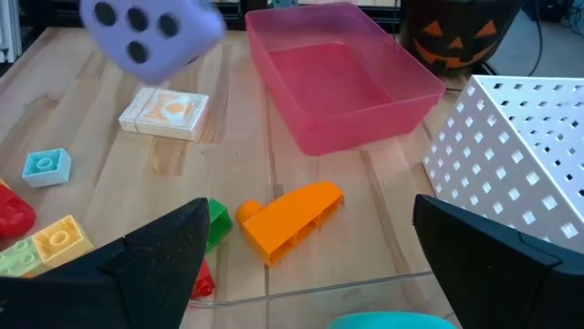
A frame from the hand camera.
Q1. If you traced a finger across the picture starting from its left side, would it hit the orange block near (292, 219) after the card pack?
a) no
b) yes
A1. b) yes

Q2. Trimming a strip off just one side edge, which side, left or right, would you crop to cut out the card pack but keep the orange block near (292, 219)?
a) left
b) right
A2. a) left

